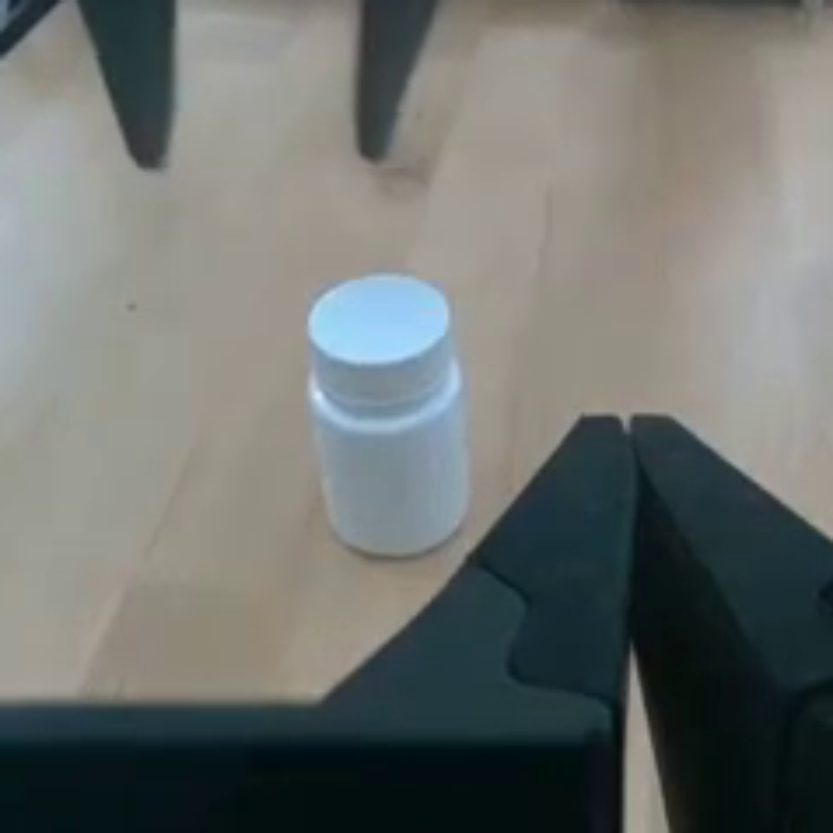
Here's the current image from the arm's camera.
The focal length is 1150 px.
- Find the true width of the white cap seen at <383, 313>. [cm]
- around 3.3 centimetres
- I'd like the distance from the camera to the white cap seen at <383, 313>. [cm]
- around 29.1 centimetres
